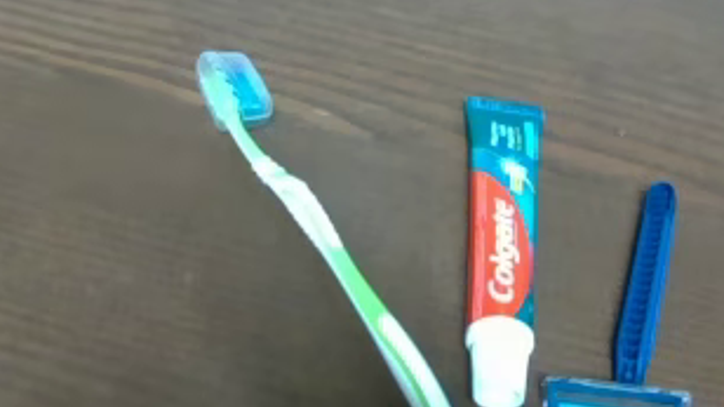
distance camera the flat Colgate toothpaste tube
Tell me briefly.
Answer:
Estimated at 265 mm.
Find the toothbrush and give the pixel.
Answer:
(327,264)
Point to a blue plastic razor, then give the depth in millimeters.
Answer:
(640,311), 269 mm
